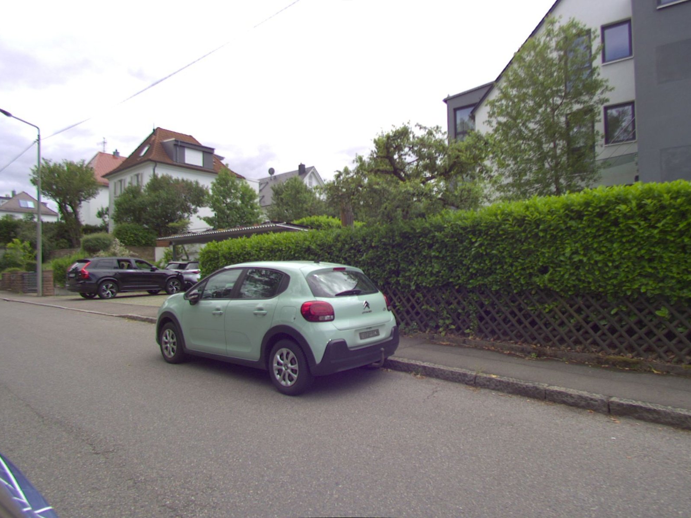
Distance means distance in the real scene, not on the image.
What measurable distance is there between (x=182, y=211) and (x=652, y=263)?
1294 inches

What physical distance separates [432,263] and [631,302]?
2.96 meters

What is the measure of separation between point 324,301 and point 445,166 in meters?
5.64

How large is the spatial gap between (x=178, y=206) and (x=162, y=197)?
1539 mm

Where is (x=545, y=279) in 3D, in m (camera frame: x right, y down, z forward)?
(2.89, 0.28, 6.19)

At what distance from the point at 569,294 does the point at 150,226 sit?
27.9m

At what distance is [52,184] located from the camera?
35.8 metres

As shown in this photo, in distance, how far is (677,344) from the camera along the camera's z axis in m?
5.12

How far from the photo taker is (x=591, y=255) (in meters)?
5.81

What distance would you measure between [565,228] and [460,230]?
1.63m

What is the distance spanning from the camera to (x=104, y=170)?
154 ft

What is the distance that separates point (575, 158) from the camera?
12.9 m

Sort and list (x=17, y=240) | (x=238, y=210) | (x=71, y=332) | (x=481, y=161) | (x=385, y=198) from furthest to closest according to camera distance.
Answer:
(x=17, y=240) → (x=238, y=210) → (x=71, y=332) → (x=481, y=161) → (x=385, y=198)

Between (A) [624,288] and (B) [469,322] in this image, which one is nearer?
(A) [624,288]

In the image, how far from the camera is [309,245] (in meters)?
9.38

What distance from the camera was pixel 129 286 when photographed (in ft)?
61.6

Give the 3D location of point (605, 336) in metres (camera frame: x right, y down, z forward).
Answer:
(3.43, 0.99, 5.65)

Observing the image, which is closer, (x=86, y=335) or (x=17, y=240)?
(x=86, y=335)

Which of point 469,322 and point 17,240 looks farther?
point 17,240

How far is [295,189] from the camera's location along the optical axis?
37888mm

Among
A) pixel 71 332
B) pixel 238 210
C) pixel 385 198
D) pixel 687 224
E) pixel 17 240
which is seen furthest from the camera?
pixel 17 240

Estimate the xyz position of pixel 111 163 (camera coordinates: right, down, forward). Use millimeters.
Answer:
(-26260, -10434, 48597)

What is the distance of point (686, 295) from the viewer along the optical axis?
5097 mm
